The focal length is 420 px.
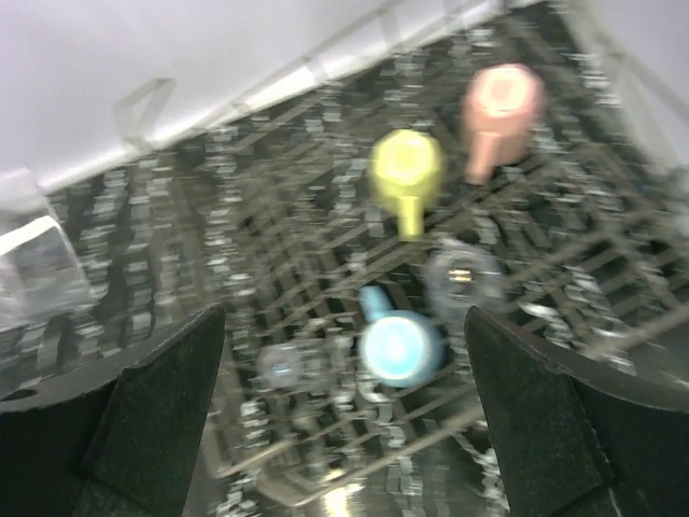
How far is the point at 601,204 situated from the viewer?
499 millimetres

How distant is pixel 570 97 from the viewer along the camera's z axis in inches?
22.30

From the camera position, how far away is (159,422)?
0.10 metres

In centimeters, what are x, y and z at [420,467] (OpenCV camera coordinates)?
(8.2, 23.3, 47.8)

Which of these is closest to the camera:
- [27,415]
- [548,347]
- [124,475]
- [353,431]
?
[27,415]

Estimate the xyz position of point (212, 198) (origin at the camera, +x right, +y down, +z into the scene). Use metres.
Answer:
(-0.230, -0.109, 0.711)

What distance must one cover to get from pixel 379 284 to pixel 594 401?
0.49m

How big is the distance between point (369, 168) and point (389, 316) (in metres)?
0.30

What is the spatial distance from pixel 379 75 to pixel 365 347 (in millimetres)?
487

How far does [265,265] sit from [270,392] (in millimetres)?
185

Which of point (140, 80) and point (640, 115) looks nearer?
point (640, 115)

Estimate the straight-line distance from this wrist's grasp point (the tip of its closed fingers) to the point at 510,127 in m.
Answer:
0.38

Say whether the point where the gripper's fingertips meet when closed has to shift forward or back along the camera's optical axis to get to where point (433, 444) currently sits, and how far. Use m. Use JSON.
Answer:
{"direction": "forward", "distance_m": 0.333}

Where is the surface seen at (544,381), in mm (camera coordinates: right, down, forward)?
(42, 26, 91)

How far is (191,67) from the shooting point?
0.69m

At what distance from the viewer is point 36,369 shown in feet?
2.31

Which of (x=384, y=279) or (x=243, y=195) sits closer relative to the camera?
(x=384, y=279)

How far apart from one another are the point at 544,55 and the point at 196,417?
675mm

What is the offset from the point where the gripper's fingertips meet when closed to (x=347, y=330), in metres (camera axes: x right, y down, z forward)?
(0.000, 0.069, 0.410)

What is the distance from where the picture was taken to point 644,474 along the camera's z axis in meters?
0.06

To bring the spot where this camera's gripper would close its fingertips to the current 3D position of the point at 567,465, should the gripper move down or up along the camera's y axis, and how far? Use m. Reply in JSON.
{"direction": "down", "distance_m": 0.020}

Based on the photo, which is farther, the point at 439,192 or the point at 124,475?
the point at 439,192

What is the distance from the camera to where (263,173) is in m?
0.69

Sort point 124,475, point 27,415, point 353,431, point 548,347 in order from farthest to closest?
point 353,431, point 548,347, point 124,475, point 27,415

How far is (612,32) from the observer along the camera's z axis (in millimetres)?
586

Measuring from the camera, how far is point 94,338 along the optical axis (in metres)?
0.69

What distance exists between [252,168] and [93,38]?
29.0cm
